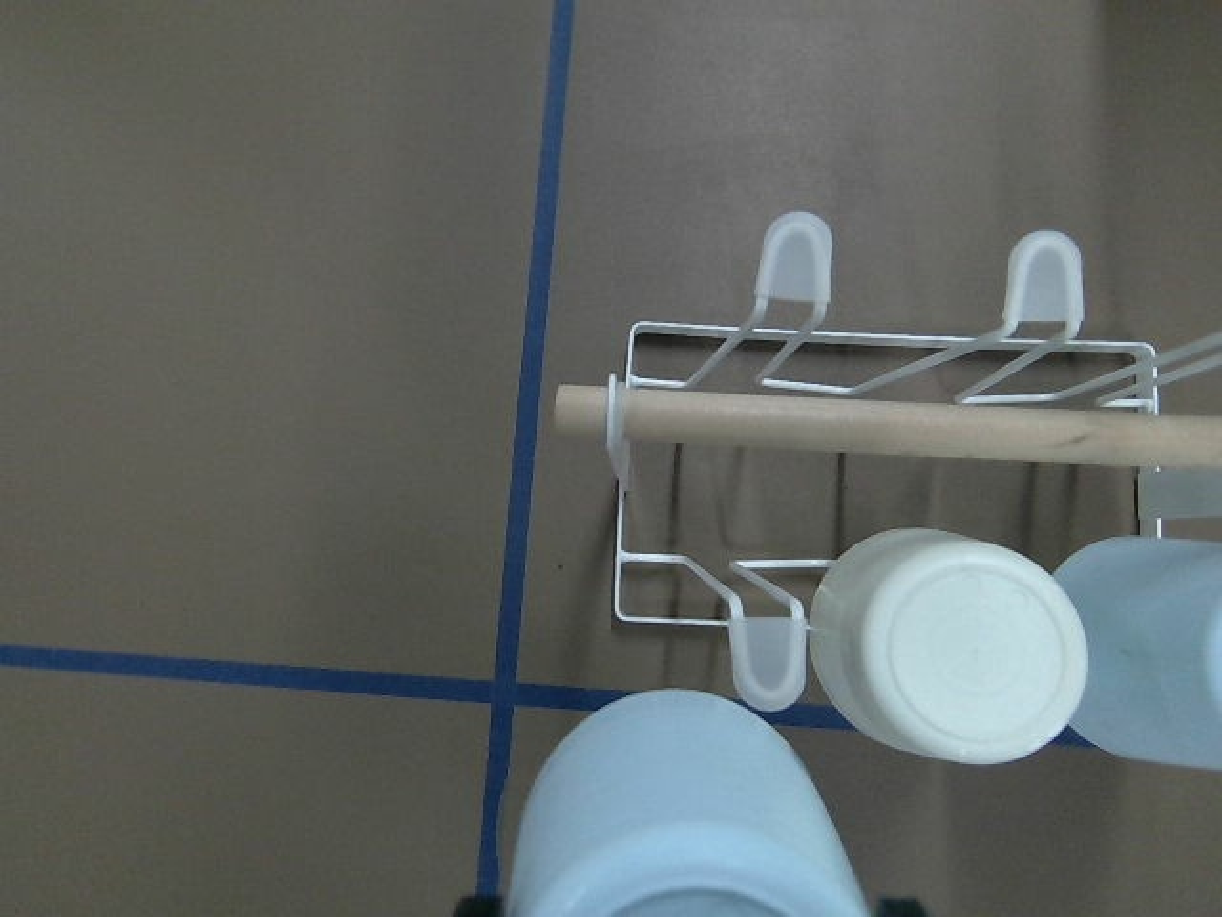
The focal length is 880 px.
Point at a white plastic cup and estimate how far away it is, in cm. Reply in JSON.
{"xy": [948, 648], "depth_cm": 23.1}
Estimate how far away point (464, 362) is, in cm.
40.9
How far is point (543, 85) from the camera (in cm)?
42.3
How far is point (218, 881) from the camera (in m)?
0.387
